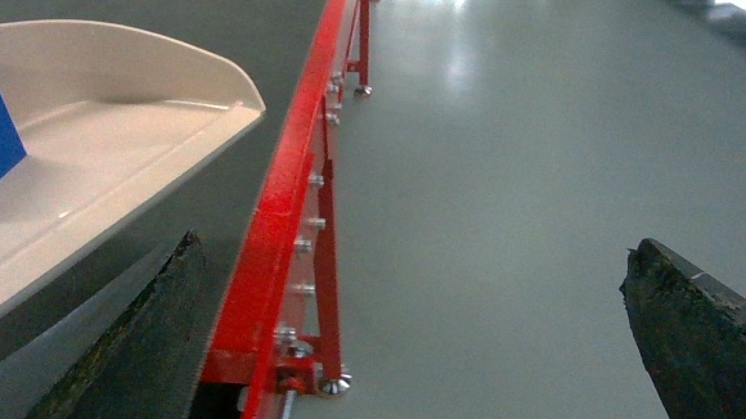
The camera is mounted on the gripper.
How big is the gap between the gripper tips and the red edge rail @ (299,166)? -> 35.5 centimeters
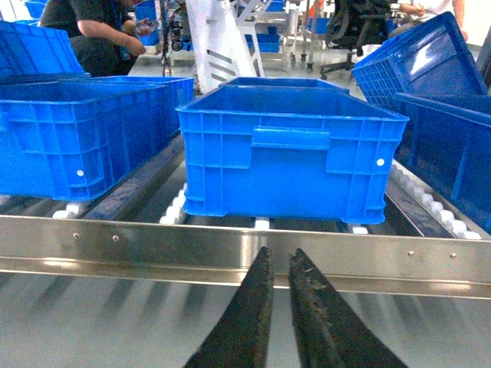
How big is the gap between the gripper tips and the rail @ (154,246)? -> 36.4 centimeters
